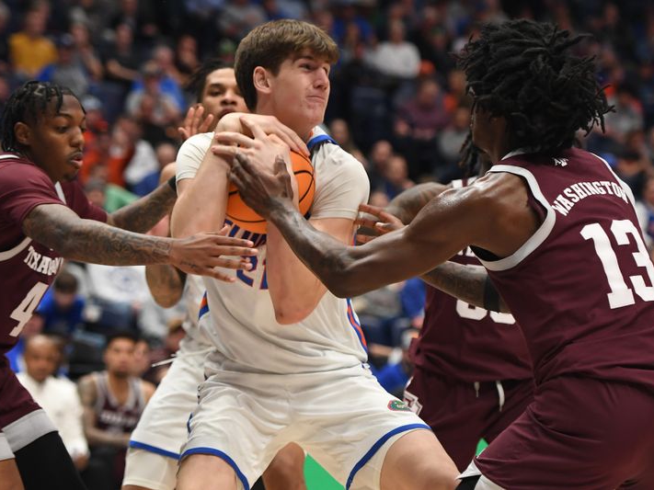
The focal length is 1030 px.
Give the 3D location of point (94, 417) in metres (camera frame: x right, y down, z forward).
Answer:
(-2.01, 1.49, 8.93)

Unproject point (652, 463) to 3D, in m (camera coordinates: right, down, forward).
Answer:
(1.04, 0.70, 3.27)

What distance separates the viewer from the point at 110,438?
28.8ft

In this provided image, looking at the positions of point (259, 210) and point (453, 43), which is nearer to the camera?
point (259, 210)

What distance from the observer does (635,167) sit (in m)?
15.3

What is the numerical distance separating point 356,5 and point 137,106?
5473mm

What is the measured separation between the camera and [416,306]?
38.1ft

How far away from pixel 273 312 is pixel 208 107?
5.68ft

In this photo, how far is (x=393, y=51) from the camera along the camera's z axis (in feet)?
55.4

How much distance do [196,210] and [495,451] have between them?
1428 millimetres

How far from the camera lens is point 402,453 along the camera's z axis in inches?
154

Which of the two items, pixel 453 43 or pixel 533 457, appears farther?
pixel 453 43

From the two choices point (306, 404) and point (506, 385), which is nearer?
point (306, 404)

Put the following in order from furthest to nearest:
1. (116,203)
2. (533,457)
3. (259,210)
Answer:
(116,203) → (259,210) → (533,457)

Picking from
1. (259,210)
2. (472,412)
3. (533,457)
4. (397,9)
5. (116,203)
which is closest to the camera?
(533,457)

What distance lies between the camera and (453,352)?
16.6 feet

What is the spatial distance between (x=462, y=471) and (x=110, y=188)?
25.4ft

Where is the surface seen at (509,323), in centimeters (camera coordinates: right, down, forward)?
(89, 38, 501)

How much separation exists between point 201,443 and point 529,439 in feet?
4.32

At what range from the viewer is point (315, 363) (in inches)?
166

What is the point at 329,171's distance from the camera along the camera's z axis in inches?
166

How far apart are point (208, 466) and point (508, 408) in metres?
1.70

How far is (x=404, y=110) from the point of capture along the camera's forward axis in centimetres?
1603
